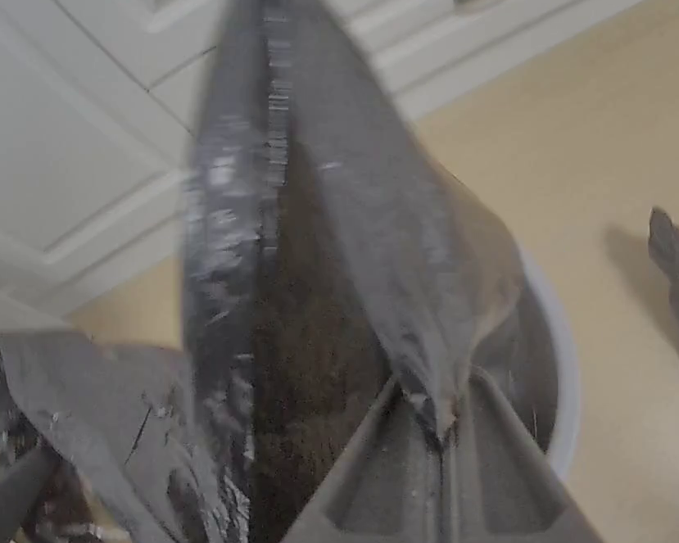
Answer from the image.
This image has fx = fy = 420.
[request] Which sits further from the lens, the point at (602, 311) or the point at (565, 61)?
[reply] That's the point at (565, 61).
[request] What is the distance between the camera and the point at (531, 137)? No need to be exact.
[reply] I'd estimate 48 centimetres.
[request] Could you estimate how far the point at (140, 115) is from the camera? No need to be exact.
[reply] Its depth is about 45 centimetres.
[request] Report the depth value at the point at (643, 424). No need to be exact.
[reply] Roughly 34 centimetres.
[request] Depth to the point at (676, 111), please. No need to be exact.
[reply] Approximately 39 centimetres.
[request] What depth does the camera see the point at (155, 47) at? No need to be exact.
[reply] Approximately 38 centimetres.
